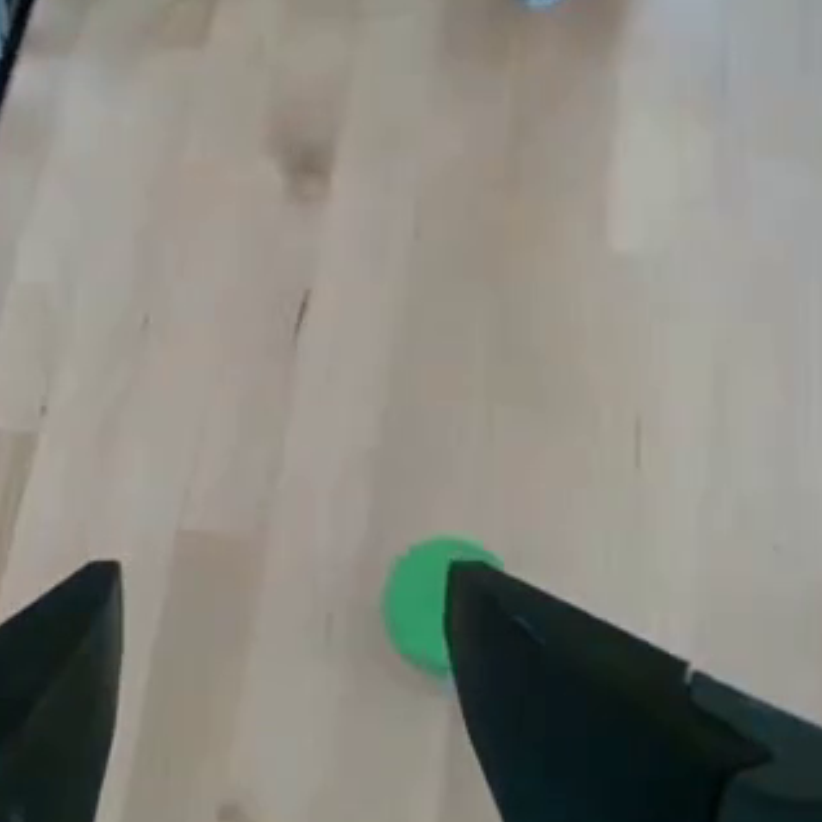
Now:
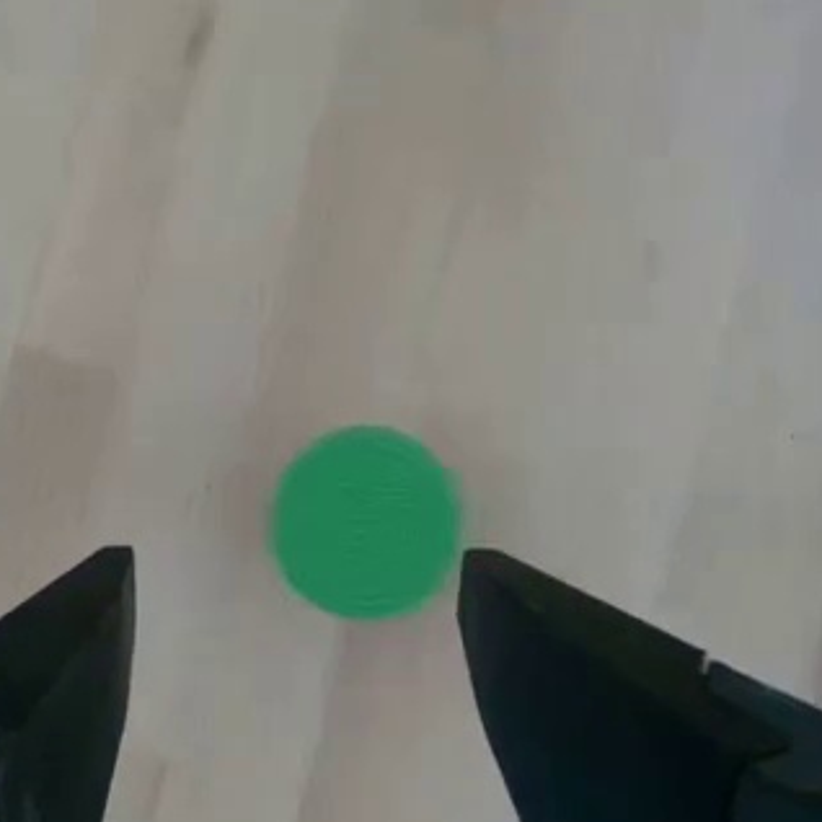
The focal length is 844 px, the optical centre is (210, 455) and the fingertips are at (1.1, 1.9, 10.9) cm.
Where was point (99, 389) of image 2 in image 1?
[243, 548]
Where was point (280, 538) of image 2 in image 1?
[391, 633]
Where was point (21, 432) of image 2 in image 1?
[187, 586]
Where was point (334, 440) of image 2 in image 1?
[419, 549]
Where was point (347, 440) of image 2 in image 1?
[428, 547]
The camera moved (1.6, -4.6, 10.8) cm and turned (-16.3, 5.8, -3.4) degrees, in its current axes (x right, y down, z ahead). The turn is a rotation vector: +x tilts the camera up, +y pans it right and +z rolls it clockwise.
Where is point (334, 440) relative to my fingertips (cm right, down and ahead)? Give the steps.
Match in image 1: (419, 549)
Lens distortion: small
Without the rotation = (419, 549) rotated by (16.3, -5.8, 3.4) degrees = (332, 317)
Shift in y = 317 − 440 = -123 px
Pixels from centre = 317 − 455 = -138 px
Depth = (focal length × move down − pixels from centre × move ahead) ÷ shift = (844 × (-4.6) − (-138) × 10.8) ÷ (-123) = (-3882.4 − (-1490.4)) ÷ (-123) = -2392 ÷ (-123) = 19.4 cm
Right of the camera = (x − centre x) × depth ÷ focal length = (334 − 210) × 19.4 ÷ 844 = 2.9 cm
Down from the camera = (y − centre y) × depth ÷ focal length = (440 − 455) × 19.4 ÷ 844 = -0.3 cm
From the fingertips = (right, down, depth) − fingertips = (2.9, -0.3, 19.4) − (1.1, 1.9, 10.9) = (1.8, -2.2, 8.5) cm
Would the fingertips close on that exact spot? no
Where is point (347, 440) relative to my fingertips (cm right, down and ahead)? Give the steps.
Match in image 1: (428, 547)
Lens distortion: small
Without the rotation = (428, 547) rotated by (16.3, -5.8, 3.4) degrees = (341, 316)
Shift in y = 316 − 440 = -124 px
Pixels from centre = 316 − 455 = -139 px
Depth = (focal length × move down − pixels from centre × move ahead) ÷ shift = (844 × (-4.6) − (-139) × 10.8) ÷ (-124) = (-3882.4 − (-1501.2)) ÷ (-124) = -2381.2 ÷ (-124) = 19.2 cm
Right of the camera = (x − centre x) × depth ÷ focal length = (347 − 210) × 19.2 ÷ 844 = 3.1 cm
Down from the camera = (y − centre y) × depth ÷ focal length = (440 − 455) × 19.2 ÷ 844 = -0.3 cm
From the fingertips = (right, down, depth) − fingertips = (3.1, -0.3, 19.2) − (1.1, 1.9, 10.9) = (2.0, -2.2, 8.3) cm
Would the fingertips close on that exact spot? no
